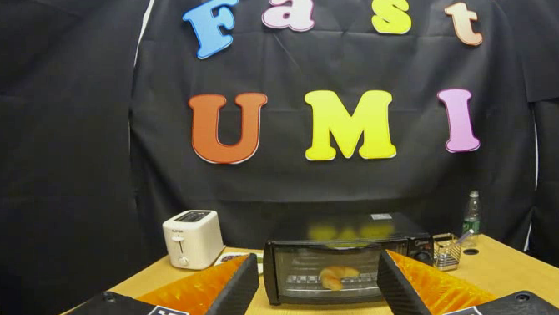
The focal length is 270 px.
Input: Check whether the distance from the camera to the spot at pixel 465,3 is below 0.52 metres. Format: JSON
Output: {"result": false}
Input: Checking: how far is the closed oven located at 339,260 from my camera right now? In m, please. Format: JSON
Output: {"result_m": 0.478}
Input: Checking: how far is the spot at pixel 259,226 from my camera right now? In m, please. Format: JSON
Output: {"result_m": 0.974}
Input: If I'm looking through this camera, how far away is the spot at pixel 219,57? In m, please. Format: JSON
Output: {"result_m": 1.036}
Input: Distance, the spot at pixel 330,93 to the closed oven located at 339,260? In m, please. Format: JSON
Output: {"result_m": 0.706}
